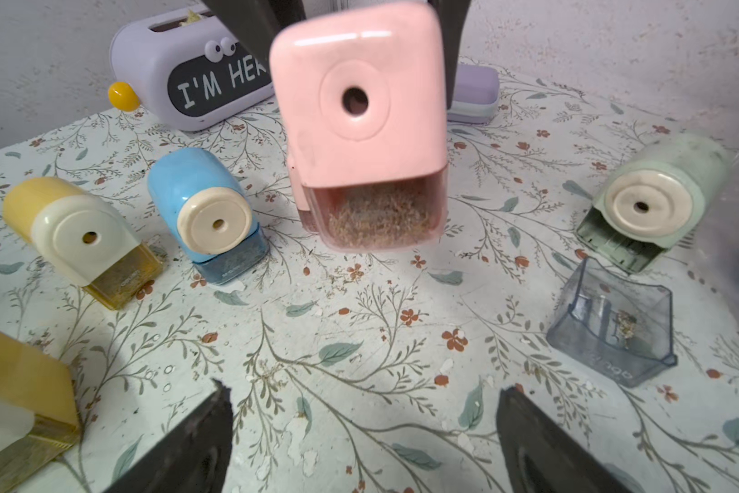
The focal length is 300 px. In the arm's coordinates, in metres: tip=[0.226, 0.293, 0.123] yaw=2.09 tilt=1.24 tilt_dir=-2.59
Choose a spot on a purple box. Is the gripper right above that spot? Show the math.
Purple box: at (199, 78)
Where the gripper would land: (382, 476)
Gap right in the picture: about -0.212 m
Gap up in the picture: about 0.355 m
Picture right, in the arm's axes = (cos(yaw), sin(yaw)) = (cos(2.09), sin(2.09)) = (-0.496, 0.868)
Picture up, in the arm's axes = (-sin(yaw), cos(yaw)) = (-0.868, -0.496)
Move = gap right * picture right + gap up * picture up = -0.212 * (-0.496, 0.868) + 0.355 * (-0.868, -0.496) = (-0.203, -0.360) m
Goal = tip + move = (0.226, 0.293) + (-0.203, -0.360) = (0.023, -0.067) m
Length of the move = sqrt((-0.203)^2 + (-0.360)^2) = 0.413 m
Lined up (within 0.02 m)? 0.413 >= 0.02, so no
